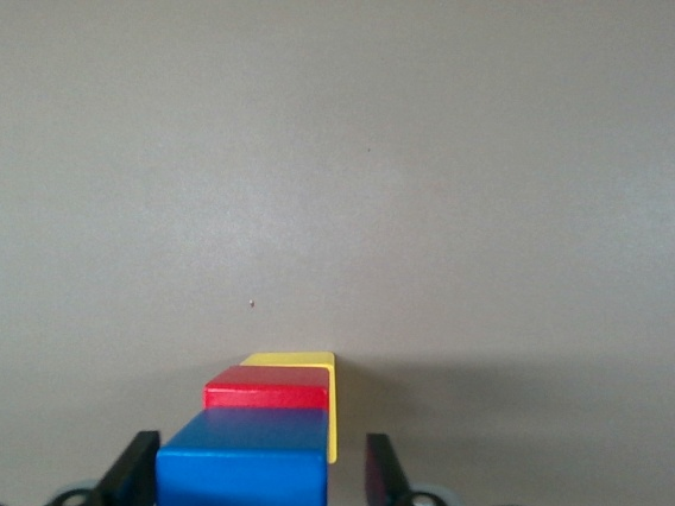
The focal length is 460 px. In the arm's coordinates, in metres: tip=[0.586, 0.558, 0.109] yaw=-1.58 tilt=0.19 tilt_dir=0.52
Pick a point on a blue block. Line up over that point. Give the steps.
Blue block: pixel (241, 487)
Where the gripper would land: (267, 454)
Offset right in the image ≈ -0.002 m
Offset up in the image ≈ 0.002 m
Image right, in the arm's axes = (cos(yaw), sin(yaw)) = (cos(-1.58), sin(-1.58)) = (-0.009, -1.000)
Image up, in the arm's axes = (-sin(yaw), cos(yaw)) = (1.000, -0.009)
Move = offset right × image right + offset up × image up = -0.002 × (-0.009, -1.000) + 0.002 × (1.000, -0.009) = (0.002, 0.002) m
New position = tip + move = (0.586, 0.558) + (0.002, 0.002) = (0.588, 0.560) m
Distance to move = √(0.002² + 0.002²) = 0.003 m
Lined up already (within 0.02 m)? 0.003 < 0.02, so yes
